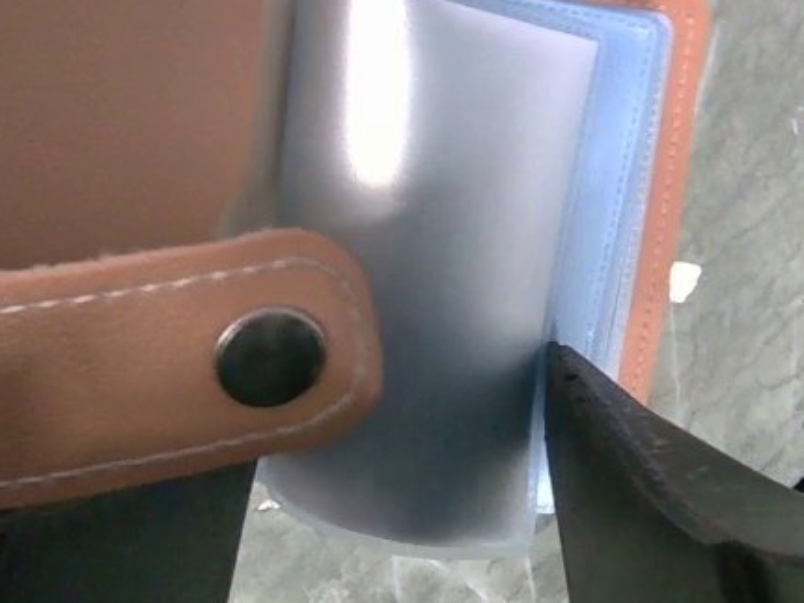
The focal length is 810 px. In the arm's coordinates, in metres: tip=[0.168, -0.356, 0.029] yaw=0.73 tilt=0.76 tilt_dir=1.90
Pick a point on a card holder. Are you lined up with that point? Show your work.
Card holder: at (94, 127)
Going straight down, the gripper lands at: (401, 358)
Gap right in the image ≈ -0.048 m
Gap up in the image ≈ 0.044 m
Image right, in the arm's axes = (cos(yaw), sin(yaw)) = (cos(0.73), sin(0.73)) = (0.745, 0.667)
Image up, in the arm's axes = (-sin(yaw), cos(yaw)) = (-0.667, 0.745)
Move = gap right * image right + gap up * image up = -0.048 * (0.745, 0.667) + 0.044 * (-0.667, 0.745) = (-0.065, 0.001) m
Goal = tip + move = (0.168, -0.356) + (-0.065, 0.001) = (0.103, -0.355) m
Distance to move = sqrt((-0.065)^2 + 0.001^2) = 0.065 m
Lined up (within 0.02 m)? 0.065 >= 0.02, so no
